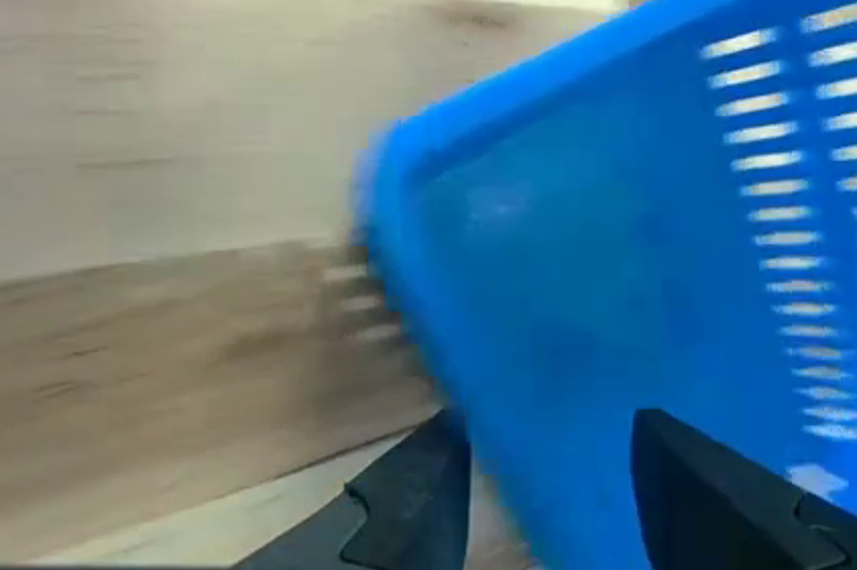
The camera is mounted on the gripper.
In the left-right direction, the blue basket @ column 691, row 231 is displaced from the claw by 37 mm right.
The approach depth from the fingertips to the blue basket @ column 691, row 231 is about 68 mm.
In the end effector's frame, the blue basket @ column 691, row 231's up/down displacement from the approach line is 21 mm up.
